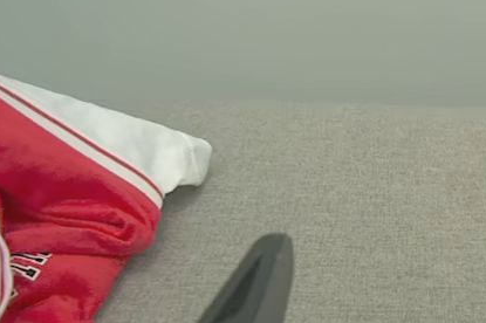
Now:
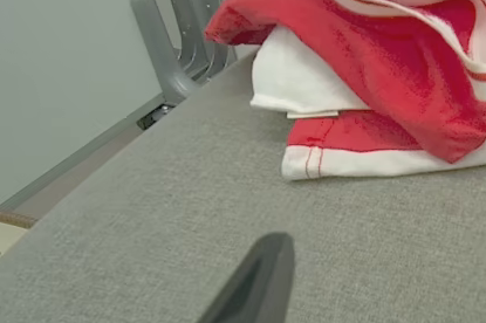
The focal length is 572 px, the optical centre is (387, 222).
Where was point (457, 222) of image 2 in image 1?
out of view
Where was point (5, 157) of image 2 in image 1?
out of view
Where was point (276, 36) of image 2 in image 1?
out of view
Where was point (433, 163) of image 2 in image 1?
out of view
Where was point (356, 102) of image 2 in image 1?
out of view
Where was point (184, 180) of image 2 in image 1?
out of view
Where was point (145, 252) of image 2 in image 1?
out of view
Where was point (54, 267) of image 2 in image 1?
out of view
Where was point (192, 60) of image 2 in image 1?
out of view
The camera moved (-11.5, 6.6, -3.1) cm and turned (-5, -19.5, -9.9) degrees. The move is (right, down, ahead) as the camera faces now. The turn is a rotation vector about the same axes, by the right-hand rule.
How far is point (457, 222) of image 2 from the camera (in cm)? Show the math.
Match in image 1: out of view, so can't triangulate
Depth by eye ≈ 24.0 cm
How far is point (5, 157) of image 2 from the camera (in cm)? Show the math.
Match in image 1: out of view, so can't triangulate
Depth by eye ≈ 72.0 cm
